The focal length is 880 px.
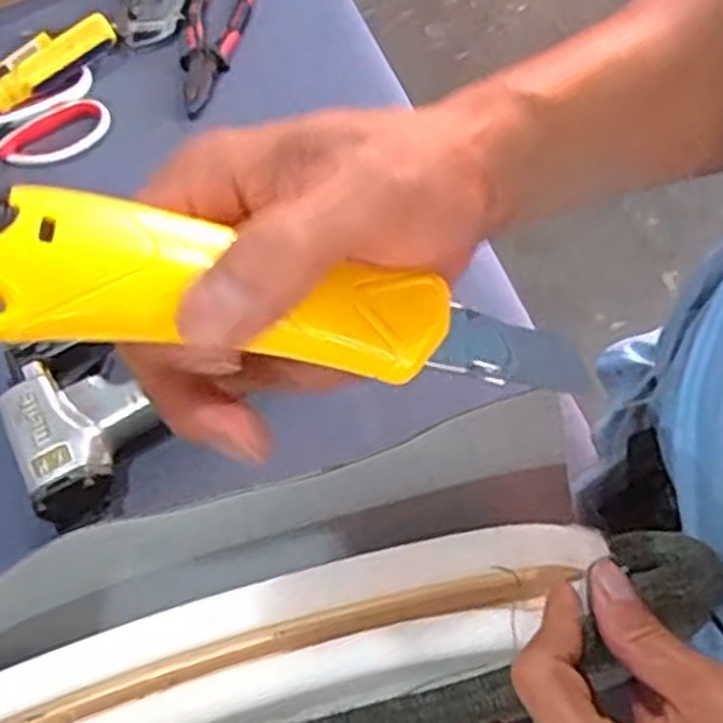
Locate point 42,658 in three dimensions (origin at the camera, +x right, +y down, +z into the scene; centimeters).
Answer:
(-11.9, 11.0, 32.4)

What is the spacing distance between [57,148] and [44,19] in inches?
6.18

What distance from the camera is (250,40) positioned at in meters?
0.724

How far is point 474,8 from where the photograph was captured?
68.78 inches

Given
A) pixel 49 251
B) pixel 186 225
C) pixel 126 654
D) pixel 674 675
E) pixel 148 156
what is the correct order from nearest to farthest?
pixel 49 251 → pixel 186 225 → pixel 674 675 → pixel 126 654 → pixel 148 156

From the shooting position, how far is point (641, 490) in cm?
44.5

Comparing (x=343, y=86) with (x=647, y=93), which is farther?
(x=343, y=86)

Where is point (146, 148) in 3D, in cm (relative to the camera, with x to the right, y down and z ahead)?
(-17.2, -17.0, 69.2)

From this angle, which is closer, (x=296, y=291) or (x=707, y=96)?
(x=296, y=291)

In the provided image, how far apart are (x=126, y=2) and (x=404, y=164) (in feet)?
2.072

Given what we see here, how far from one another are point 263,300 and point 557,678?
6.49 inches

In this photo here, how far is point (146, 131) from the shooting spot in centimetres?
69.2

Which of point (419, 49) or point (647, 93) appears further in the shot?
point (419, 49)

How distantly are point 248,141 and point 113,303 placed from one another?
0.064m

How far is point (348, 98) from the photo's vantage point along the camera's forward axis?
731mm

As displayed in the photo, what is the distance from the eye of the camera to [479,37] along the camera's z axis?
1725 mm

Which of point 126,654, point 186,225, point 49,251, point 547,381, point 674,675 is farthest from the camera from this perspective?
point 126,654

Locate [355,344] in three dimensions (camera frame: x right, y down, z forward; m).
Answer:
(-0.002, -0.004, 0.229)

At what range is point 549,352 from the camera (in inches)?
10.14

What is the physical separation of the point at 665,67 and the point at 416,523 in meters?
0.199

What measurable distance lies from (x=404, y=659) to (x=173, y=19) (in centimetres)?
60.3

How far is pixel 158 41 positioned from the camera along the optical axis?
2.393 feet

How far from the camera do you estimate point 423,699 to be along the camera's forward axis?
0.987 feet
